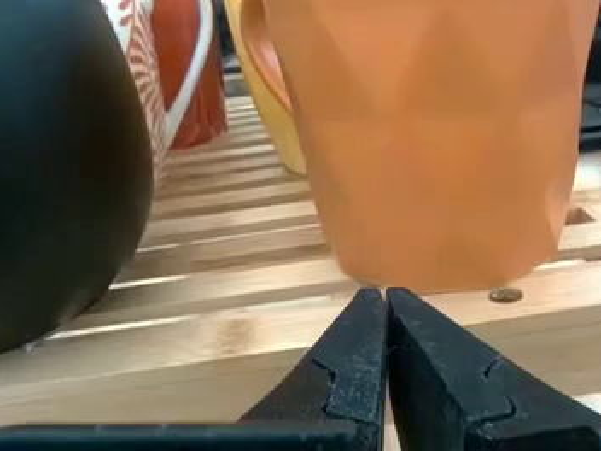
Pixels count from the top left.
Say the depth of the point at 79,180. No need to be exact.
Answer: Approximately 14cm
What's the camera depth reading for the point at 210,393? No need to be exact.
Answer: Approximately 15cm
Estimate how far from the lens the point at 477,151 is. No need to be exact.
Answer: Approximately 13cm
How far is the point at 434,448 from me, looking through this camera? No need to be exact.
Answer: Approximately 7cm
